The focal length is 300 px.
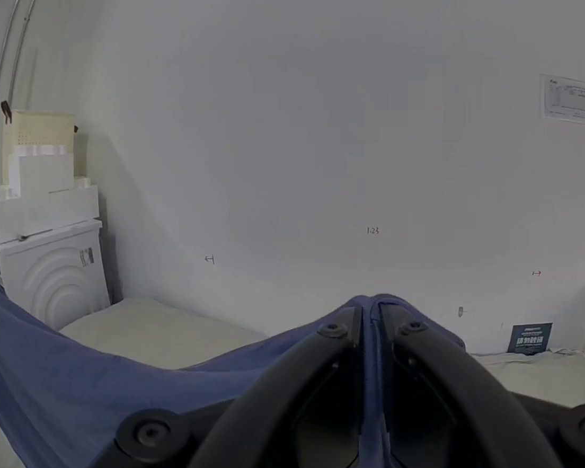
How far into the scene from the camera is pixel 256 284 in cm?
118.8

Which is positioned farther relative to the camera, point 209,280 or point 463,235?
point 209,280

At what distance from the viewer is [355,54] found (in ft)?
2.857

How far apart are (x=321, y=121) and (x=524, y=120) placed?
0.703 metres

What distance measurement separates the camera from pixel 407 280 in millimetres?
987

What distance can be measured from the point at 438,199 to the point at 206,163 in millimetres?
868

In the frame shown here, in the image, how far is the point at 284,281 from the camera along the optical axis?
3.749 ft

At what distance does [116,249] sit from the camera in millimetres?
1472

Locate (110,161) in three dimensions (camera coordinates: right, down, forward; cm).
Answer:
(-94.9, -31.1, 136.7)

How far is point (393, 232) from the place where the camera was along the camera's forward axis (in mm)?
966

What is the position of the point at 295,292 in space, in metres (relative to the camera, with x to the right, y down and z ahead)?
(0.005, 0.219, 1.137)

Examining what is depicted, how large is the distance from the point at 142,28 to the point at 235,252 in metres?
1.143

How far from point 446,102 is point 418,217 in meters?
0.395

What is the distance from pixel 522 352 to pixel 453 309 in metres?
0.376

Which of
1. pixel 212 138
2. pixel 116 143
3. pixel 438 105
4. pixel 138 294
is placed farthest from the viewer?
pixel 138 294

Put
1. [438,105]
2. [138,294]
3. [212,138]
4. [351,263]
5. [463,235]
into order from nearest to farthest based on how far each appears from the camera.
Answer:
1. [438,105]
2. [463,235]
3. [351,263]
4. [212,138]
5. [138,294]

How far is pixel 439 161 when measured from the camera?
86.2cm

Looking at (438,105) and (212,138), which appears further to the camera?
(212,138)

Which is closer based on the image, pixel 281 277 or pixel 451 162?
pixel 451 162

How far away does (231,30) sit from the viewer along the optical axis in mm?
995

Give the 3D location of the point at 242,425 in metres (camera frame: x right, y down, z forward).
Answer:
(-0.013, 0.040, 0.057)

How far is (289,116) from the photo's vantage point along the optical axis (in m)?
0.997

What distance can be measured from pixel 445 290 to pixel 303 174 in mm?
640
